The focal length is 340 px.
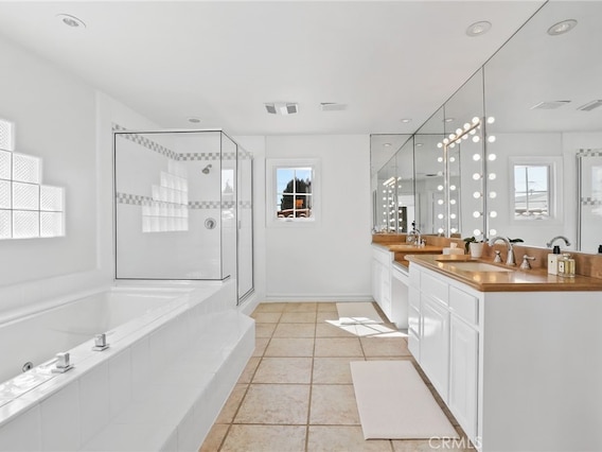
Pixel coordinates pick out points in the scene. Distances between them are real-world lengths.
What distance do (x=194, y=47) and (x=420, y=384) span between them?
290 centimetres

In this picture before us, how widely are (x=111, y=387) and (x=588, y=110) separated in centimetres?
263

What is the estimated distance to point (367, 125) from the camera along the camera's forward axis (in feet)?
14.4

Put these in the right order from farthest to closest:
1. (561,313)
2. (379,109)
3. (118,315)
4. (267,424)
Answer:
(379,109) > (118,315) > (267,424) > (561,313)

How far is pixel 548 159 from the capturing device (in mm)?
1945

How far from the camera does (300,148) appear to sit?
193 inches

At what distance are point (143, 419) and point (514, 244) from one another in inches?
95.8

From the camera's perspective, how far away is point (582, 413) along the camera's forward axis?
4.80 ft

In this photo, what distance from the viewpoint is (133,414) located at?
5.10 ft

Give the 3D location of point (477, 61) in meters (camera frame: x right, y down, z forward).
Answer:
(1.39, -1.29, 2.59)

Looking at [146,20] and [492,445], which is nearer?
[492,445]

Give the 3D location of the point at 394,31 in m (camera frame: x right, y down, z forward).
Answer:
(0.63, -1.30, 2.22)

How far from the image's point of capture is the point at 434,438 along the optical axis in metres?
1.80

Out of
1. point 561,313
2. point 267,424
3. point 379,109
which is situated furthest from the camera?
point 379,109

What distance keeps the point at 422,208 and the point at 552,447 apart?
296 cm

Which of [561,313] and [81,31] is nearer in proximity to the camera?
[561,313]

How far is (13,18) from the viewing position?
2161 mm

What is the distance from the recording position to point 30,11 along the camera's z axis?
6.84 ft

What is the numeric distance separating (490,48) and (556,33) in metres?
0.58

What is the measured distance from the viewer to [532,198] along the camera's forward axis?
207 cm

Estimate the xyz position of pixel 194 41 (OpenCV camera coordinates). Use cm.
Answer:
(-74, -129, 239)

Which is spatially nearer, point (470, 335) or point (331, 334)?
point (470, 335)

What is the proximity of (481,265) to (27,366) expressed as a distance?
3121 millimetres
